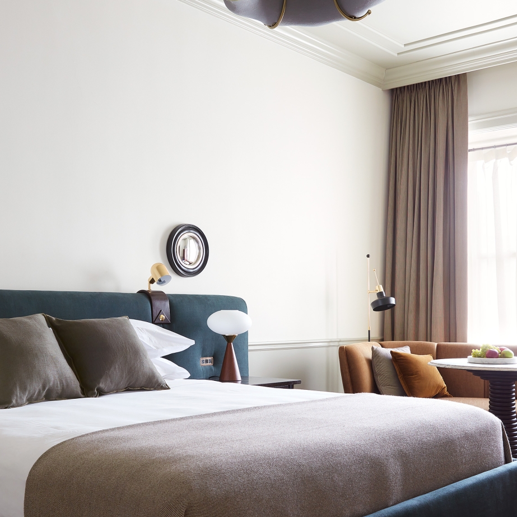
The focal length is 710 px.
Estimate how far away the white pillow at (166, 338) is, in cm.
370.3
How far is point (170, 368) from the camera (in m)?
3.707
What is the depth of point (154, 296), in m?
4.078
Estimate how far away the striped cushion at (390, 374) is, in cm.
504.7
